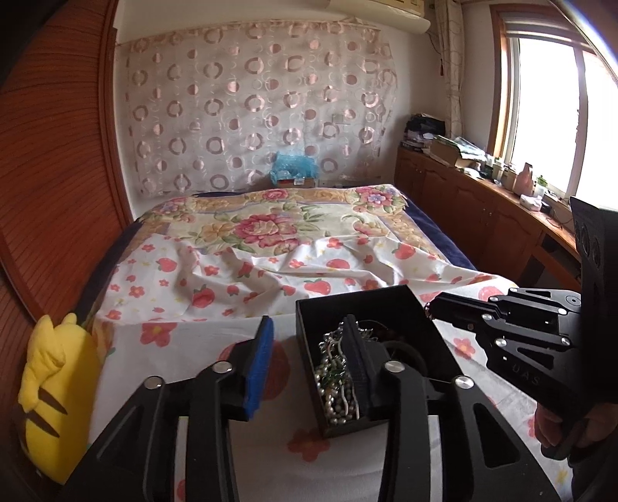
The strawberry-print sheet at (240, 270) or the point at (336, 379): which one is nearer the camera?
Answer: The point at (336, 379).
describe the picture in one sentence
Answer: A bedroom seen past black gripper jaws, with an open black box of shiny chain-like items on a floral-covered bed, a yellow plush toy at the left and a bright window on the right.
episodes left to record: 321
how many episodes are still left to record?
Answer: There are 321 episodes left to record.
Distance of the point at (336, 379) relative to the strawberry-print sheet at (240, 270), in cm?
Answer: 60.6 centimetres.
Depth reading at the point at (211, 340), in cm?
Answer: 24.8 centimetres.
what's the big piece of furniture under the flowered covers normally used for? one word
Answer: Sleeping
